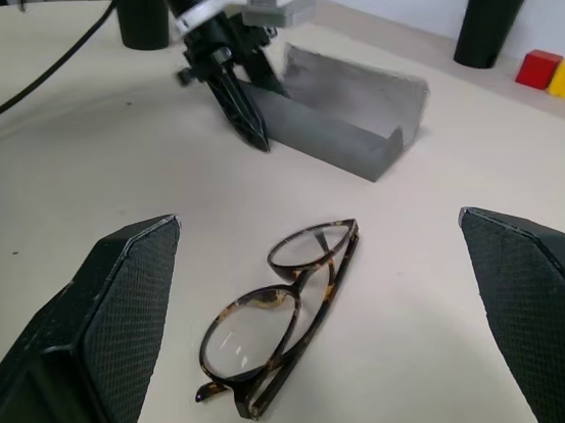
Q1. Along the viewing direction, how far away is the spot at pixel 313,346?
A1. Somewhere near 18.7 cm.

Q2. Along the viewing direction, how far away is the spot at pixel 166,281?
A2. Somewhere near 9.2 cm.

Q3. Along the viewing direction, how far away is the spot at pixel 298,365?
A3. Somewhere near 17.9 cm.

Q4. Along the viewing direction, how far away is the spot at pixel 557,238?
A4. Somewhere near 7.3 cm.

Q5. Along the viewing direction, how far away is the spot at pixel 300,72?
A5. Somewhere near 40.3 cm.

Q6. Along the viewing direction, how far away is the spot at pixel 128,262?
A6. Somewhere near 7.1 cm.

